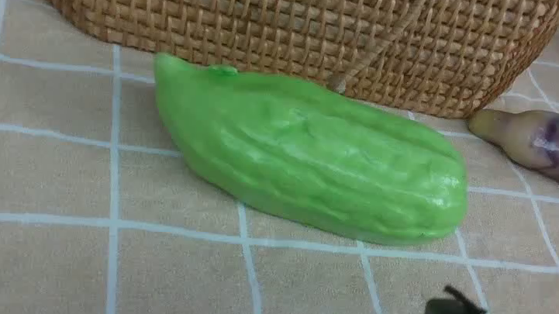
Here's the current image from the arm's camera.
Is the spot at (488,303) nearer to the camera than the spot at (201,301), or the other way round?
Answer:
The spot at (201,301).
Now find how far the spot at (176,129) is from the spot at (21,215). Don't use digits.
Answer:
Six centimetres.
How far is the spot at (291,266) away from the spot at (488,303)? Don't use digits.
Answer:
Eight centimetres.
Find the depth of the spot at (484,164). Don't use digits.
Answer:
Thirty-five centimetres.
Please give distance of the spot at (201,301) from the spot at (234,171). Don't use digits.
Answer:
Five centimetres.
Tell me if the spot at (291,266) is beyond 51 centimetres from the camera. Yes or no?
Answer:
No.
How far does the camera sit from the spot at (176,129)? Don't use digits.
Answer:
Twenty-five centimetres.
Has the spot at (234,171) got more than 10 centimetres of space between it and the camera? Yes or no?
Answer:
Yes.
